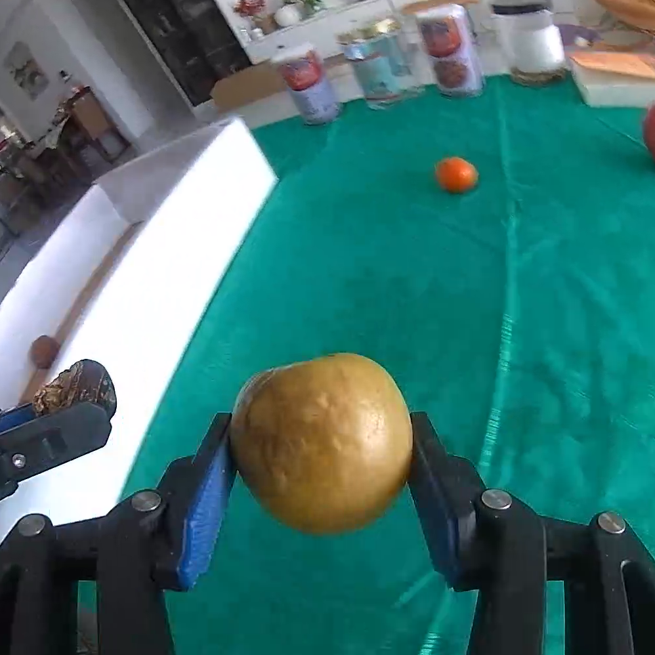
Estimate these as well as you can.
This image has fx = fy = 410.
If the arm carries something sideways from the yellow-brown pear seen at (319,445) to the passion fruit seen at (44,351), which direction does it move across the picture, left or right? left
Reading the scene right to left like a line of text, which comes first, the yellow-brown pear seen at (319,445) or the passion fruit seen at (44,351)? the yellow-brown pear
